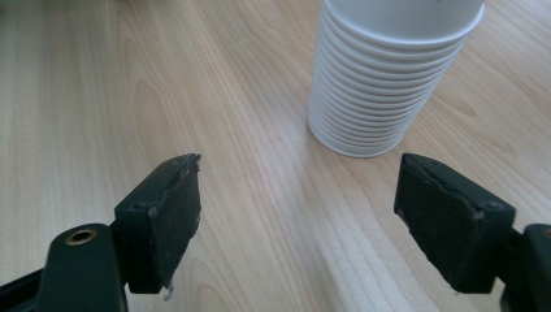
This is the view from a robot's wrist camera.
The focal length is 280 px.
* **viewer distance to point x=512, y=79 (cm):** 22.8
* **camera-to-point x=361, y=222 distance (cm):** 17.3
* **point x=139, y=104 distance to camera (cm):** 22.5
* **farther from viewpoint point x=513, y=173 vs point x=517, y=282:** point x=513, y=173
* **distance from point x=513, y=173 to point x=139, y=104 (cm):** 27.6
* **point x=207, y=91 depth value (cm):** 23.0
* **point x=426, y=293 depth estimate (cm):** 15.3
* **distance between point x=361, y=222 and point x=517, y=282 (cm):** 11.4
